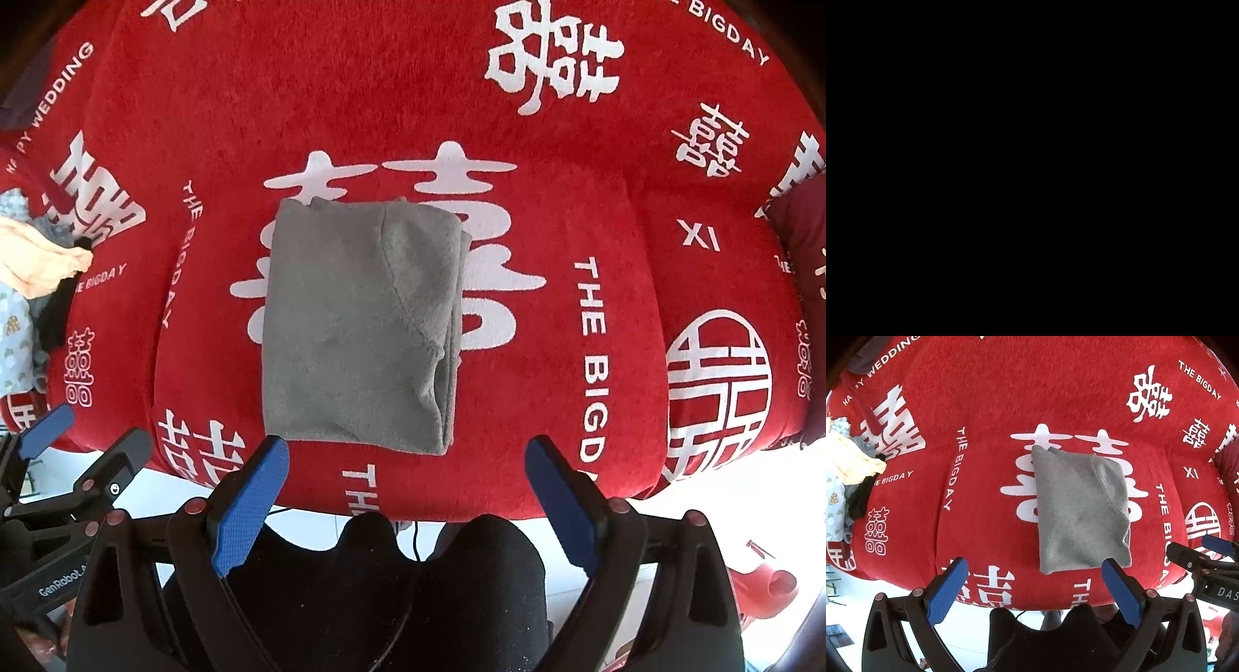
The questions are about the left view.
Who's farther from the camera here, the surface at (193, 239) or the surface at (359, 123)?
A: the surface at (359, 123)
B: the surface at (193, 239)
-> B
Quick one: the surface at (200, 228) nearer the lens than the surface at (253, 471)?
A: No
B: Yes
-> A
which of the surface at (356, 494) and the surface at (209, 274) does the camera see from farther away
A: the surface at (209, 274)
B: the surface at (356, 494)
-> A
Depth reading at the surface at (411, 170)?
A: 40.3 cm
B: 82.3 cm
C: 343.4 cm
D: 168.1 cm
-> A
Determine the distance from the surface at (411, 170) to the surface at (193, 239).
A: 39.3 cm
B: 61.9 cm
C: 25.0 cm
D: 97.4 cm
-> A
